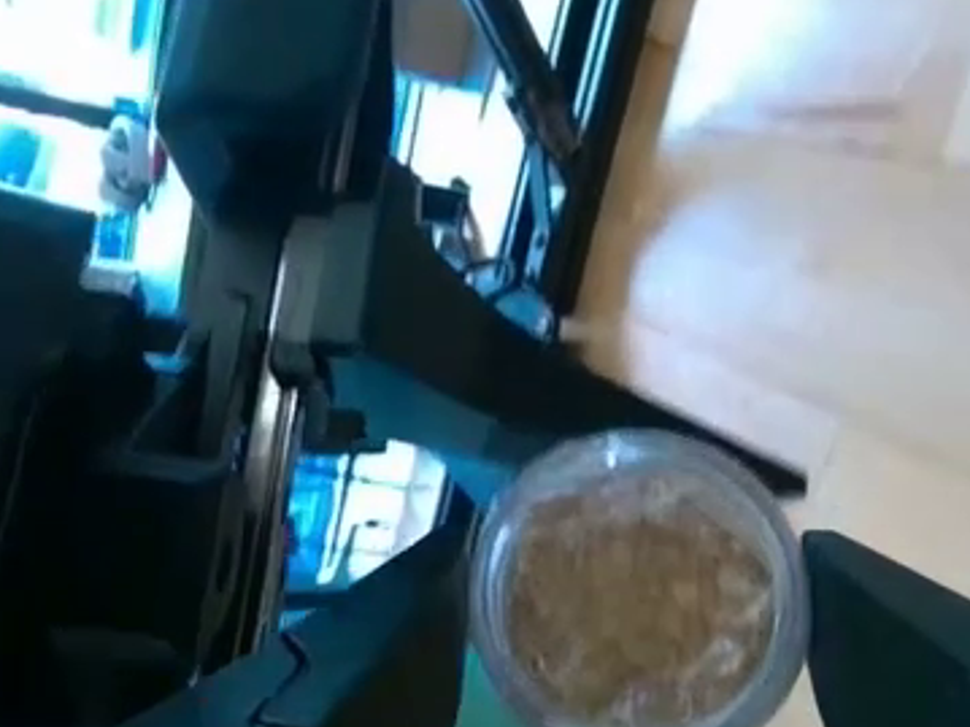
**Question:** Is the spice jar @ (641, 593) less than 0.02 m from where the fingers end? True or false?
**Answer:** true

